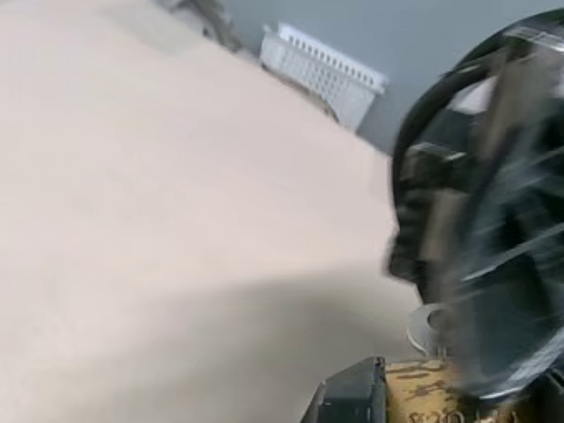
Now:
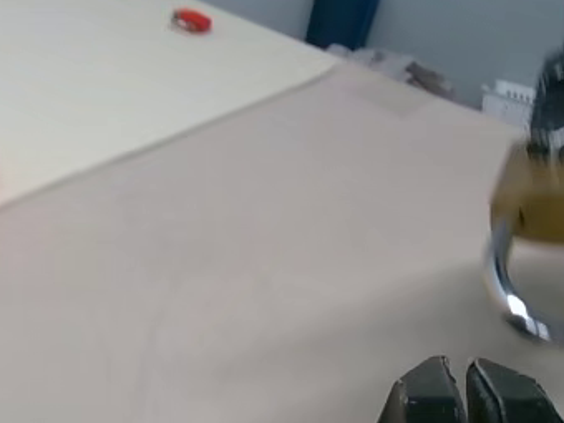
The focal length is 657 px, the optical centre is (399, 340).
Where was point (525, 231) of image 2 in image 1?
moved
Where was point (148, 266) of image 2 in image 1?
out of view
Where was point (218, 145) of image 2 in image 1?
out of view
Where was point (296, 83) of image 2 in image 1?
out of view
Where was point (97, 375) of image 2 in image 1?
out of view
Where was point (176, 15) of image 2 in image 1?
out of view
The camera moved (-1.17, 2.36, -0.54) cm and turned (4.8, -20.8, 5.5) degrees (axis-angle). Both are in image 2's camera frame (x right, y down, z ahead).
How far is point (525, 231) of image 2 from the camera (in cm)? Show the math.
In image 1: it moved, so can't triangulate
Estimated depth: about 11.2 cm
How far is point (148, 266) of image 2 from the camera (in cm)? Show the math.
In image 1: out of view, so can't triangulate
Estimated depth: about 26.1 cm
